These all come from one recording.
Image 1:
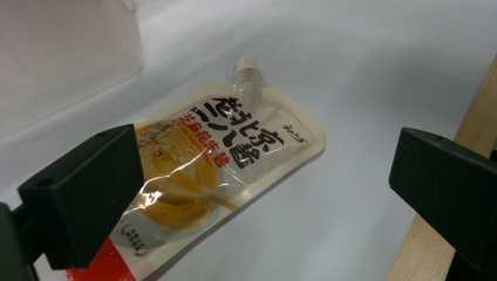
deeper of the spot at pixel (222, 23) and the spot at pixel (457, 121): The spot at pixel (222, 23).
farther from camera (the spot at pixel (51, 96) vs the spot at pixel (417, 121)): The spot at pixel (417, 121).
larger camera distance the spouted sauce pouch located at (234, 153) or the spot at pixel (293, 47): The spot at pixel (293, 47).
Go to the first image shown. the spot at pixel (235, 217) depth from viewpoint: 14.6 cm.
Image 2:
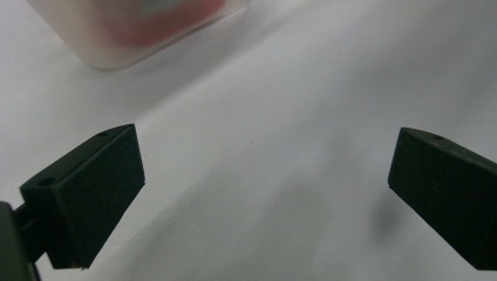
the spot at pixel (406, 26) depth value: 17.3 cm.
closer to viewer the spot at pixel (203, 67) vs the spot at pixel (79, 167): The spot at pixel (79, 167).
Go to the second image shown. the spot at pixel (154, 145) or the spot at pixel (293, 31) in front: The spot at pixel (154, 145).
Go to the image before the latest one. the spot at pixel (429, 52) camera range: 25.3 cm.
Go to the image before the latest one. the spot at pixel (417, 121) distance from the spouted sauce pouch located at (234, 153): 15.0 cm.
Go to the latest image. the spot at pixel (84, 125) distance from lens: 14.4 cm.
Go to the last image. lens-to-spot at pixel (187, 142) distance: 13.7 cm.
